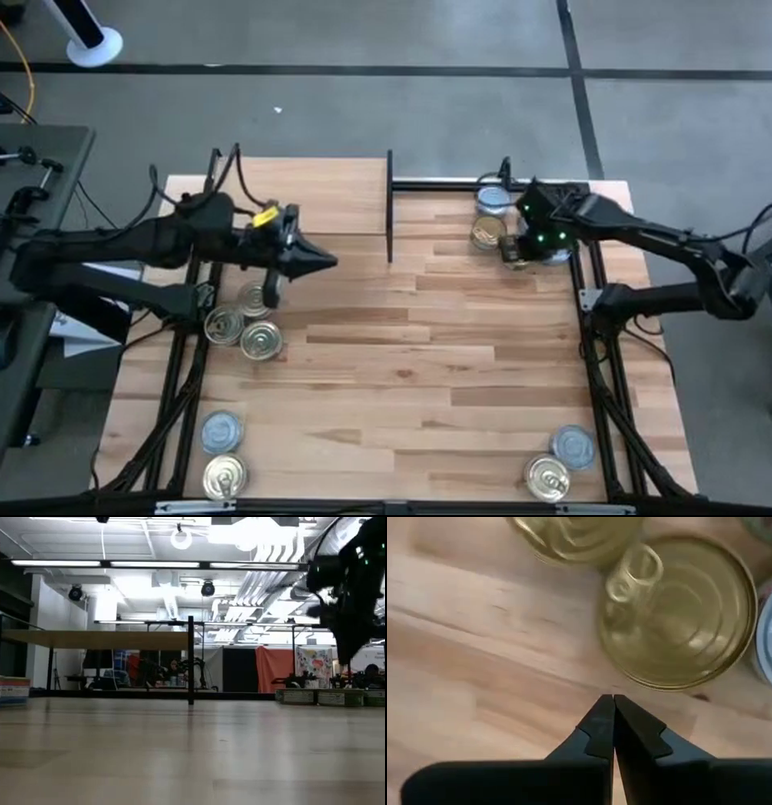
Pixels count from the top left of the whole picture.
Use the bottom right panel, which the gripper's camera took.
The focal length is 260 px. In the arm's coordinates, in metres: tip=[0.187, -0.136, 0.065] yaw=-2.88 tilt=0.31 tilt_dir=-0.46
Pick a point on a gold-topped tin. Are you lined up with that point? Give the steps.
Gold-topped tin: pixel (680, 614)
Spot straight below the gripper: (628, 677)
Offset right in the image ≈ 0.029 m
Offset up in the image ≈ 0.038 m
Image right, in the arm's axes = (cos(yaw), sin(yaw)) = (cos(-2.88), sin(-2.88)) = (-0.966, -0.259)
Image up, in the arm's axes = (-sin(yaw), cos(yaw)) = (0.259, -0.966)
Move = offset right · image right + offset up · image up = 0.029 · (-0.966, -0.259) + 0.038 · (0.259, -0.966) = (-0.018, -0.044) m
Target = tip + move = (0.187, -0.136) + (-0.018, -0.044) = (0.169, -0.180) m
Length of the move = √((-0.018)² + (-0.044)²) = 0.048 m
Lined up (within 0.02 m)? 0.048 ≥ 0.02, so no
